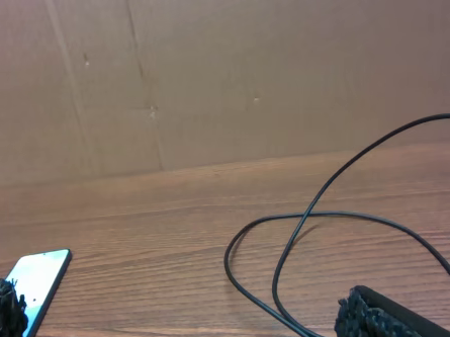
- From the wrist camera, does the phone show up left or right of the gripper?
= left
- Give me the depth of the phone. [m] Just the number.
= 0.410
